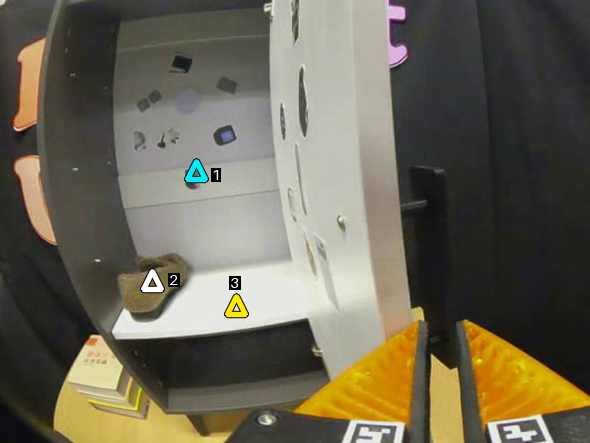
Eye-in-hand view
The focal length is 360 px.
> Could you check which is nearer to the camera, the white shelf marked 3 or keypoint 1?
the white shelf marked 3
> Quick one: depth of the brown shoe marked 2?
~54.4 centimeters
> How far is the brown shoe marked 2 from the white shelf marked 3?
~14.2 centimeters
